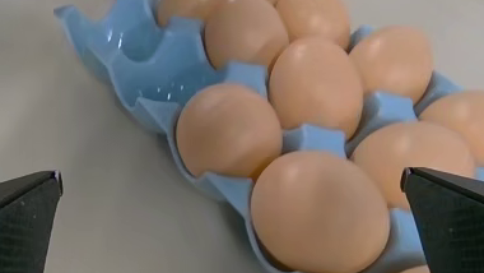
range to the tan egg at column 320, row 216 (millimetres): 162
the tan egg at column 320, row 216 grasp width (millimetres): 47
